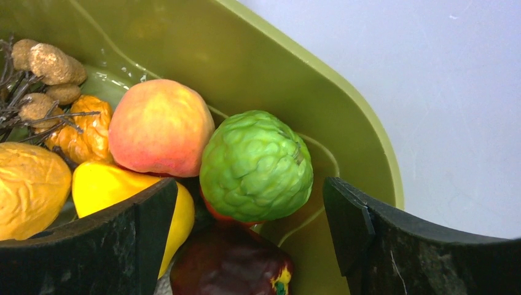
The distance from the fingertips to the yellow fruit at 35,171 is twelve centimetres.
From the viewpoint of this photo, the green fruit at 255,174 is fourteen centimetres away.
